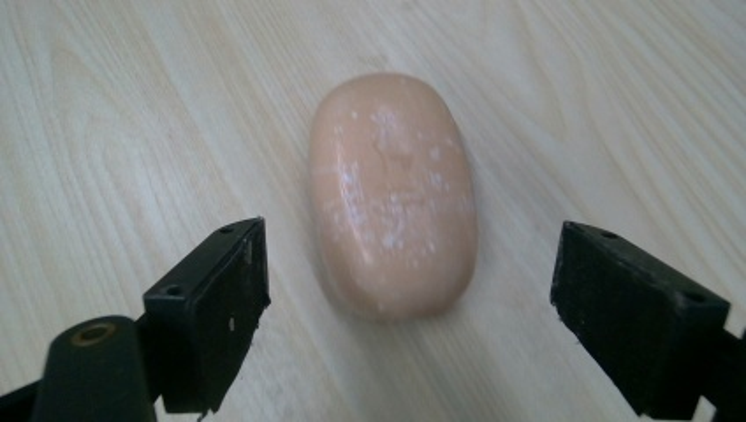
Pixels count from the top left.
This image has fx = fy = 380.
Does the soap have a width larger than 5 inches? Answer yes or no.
No

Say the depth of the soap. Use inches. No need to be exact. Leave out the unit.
5

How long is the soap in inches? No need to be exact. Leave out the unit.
4

